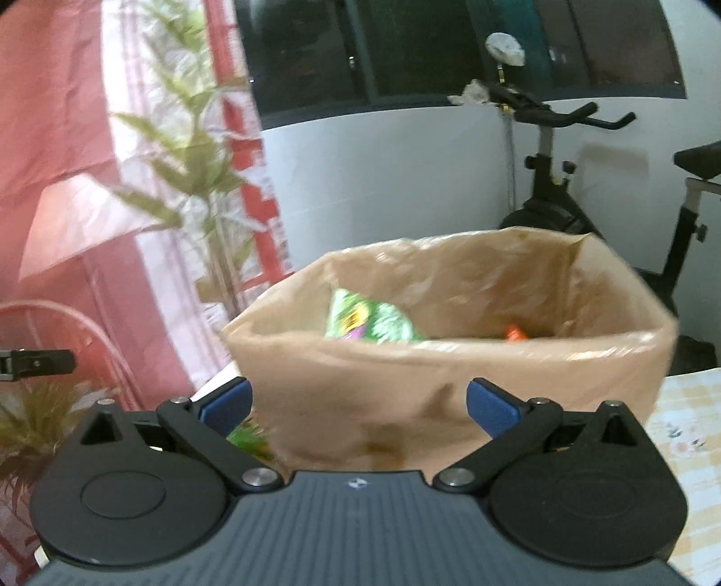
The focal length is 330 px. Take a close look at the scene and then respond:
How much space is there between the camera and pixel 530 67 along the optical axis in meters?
1.180

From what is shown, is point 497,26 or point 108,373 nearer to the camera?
point 108,373

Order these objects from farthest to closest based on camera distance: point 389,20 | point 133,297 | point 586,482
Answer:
point 389,20 > point 133,297 > point 586,482

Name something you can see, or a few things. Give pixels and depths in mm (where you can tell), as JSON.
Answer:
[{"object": "exercise bike", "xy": [553, 185], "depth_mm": 993}, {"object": "curtain", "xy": [58, 135]}, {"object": "brown paper bag", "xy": [406, 406], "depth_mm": 190}, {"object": "green packet", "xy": [372, 322]}]

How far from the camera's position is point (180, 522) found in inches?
1.55

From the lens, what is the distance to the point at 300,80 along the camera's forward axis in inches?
42.82

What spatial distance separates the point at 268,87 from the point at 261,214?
0.681 metres

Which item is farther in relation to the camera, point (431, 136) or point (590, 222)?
point (431, 136)

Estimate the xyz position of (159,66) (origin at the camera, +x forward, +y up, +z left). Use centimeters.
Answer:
(44.8, 44.3, 38.1)

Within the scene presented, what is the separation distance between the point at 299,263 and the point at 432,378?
3.265ft

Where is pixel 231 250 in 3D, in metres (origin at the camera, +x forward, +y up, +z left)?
(0.670, 0.099, 0.265)

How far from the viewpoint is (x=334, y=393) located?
20.6cm

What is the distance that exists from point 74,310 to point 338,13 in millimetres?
1432

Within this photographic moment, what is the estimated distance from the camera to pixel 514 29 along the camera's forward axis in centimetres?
115.1

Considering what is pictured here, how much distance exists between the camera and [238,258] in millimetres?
685

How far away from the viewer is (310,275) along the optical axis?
13.34 inches

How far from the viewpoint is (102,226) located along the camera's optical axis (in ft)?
1.341

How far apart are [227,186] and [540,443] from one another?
71.5 cm
